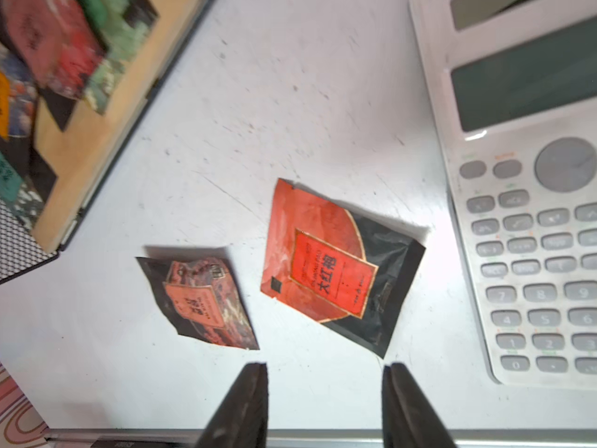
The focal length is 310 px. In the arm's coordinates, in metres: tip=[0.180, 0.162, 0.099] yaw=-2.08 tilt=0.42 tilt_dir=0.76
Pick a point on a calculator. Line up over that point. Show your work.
Calculator: pixel (578, 214)
Spot straight below the gripper: (395, 257)
Error right in the image ~ 0.070 m
Error up in the image ~ 0.036 m
Image right, in the arm's axes = (cos(yaw), sin(yaw)) = (cos(-2.08), sin(-2.08)) = (-0.487, -0.873)
Image up, in the arm's axes = (-sin(yaw), cos(yaw)) = (0.873, -0.487)
Move = error right * image right + error up * image up = 0.070 * (-0.487, -0.873) + 0.036 * (0.873, -0.487) = (-0.003, -0.079) m
New position = tip + move = (0.180, 0.162) + (-0.003, -0.079) = (0.177, 0.083) m
Length of the move = sqrt((-0.003)**2 + (-0.079)**2) = 0.079 m
Already lined up (within 0.02 m)? 0.079 >= 0.02, so no
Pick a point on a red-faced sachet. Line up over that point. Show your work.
Red-faced sachet: pixel (334, 263)
Spot straight below the gripper: (395, 257)
Error right in the image ~ -0.033 m
Error up in the image ~ -0.010 m
Image right, in the arm's axes = (cos(yaw), sin(yaw)) = (cos(-2.08), sin(-2.08)) = (-0.487, -0.873)
Image up, in the arm's axes = (-sin(yaw), cos(yaw)) = (0.873, -0.487)
Move = error right * image right + error up * image up = -0.033 * (-0.487, -0.873) + (-0.010) * (0.873, -0.487) = (0.007, 0.034) m
New position = tip + move = (0.180, 0.162) + (0.007, 0.034) = (0.187, 0.196) m
Length of the move = sqrt(0.007**2 + 0.034**2) = 0.035 m
Already lined up (within 0.02 m)? 0.035 >= 0.02, so no
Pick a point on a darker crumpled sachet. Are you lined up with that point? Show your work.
Darker crumpled sachet: pixel (200, 300)
Spot straight below the gripper: (395, 257)
Error right in the image ~ -0.142 m
Error up in the image ~ -0.063 m
Image right, in the arm's axes = (cos(yaw), sin(yaw)) = (cos(-2.08), sin(-2.08)) = (-0.487, -0.873)
Image up, in the arm's axes = (-sin(yaw), cos(yaw)) = (0.873, -0.487)
Move = error right * image right + error up * image up = -0.142 * (-0.487, -0.873) + (-0.063) * (0.873, -0.487) = (0.014, 0.155) m
New position = tip + move = (0.180, 0.162) + (0.014, 0.155) = (0.194, 0.317) m
Length of the move = sqrt(0.014**2 + 0.155**2) = 0.156 m
Lined up (within 0.02 m)? 0.156 >= 0.02, so no
